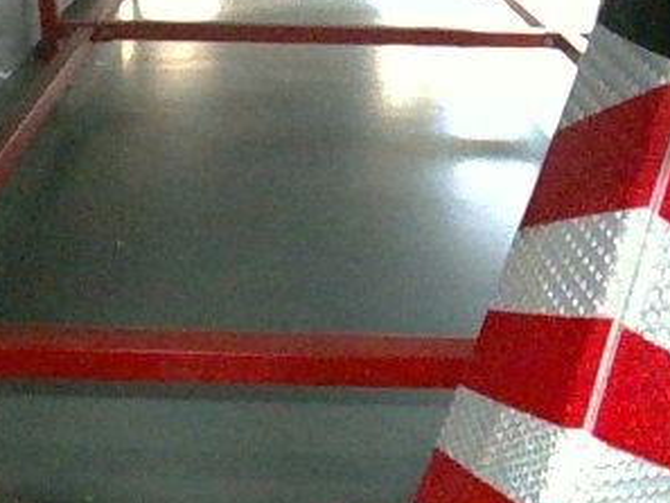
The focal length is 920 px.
Taking 200 millimetres as the threshold, is the spot at pixel (666, 109) beyond it from the camera? Answer: Yes
What is the depth value of the spot at pixel (605, 357)? Answer in mm. Leave out the unit. Answer: 509
Give me the depth of the spot at pixel (628, 204). Answer in mm. Leave out the unit. Answer: 490
How far away from the viewer does the spot at pixel (574, 305) sit? Answer in mm. Leave out the unit. Answer: 527
Does the spot at pixel (603, 34) lie beyond 990 millimetres of the camera? Answer: No
